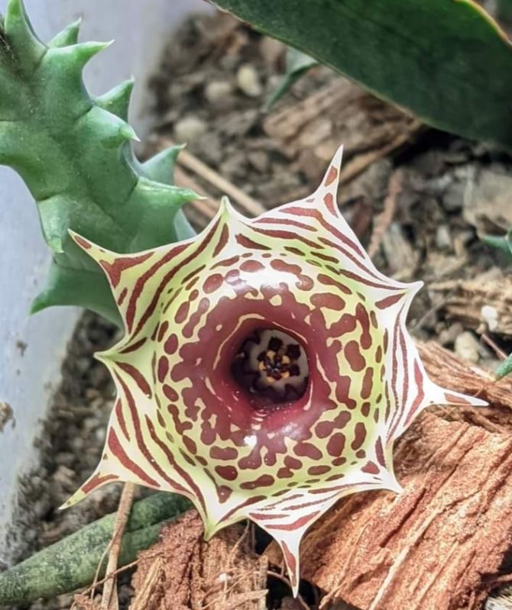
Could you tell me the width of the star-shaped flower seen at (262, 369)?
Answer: The star-shaped flower seen at (262, 369) is roughly 4.1 centimeters across.
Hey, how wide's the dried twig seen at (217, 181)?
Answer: Measured across, the dried twig seen at (217, 181) comes to 0.2 centimeters.
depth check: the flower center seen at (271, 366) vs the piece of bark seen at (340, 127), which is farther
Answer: Between the flower center seen at (271, 366) and the piece of bark seen at (340, 127), the object deeper in the scene is the piece of bark.
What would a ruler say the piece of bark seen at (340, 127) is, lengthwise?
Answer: The actual length of the piece of bark seen at (340, 127) is close to 2.3 centimeters.
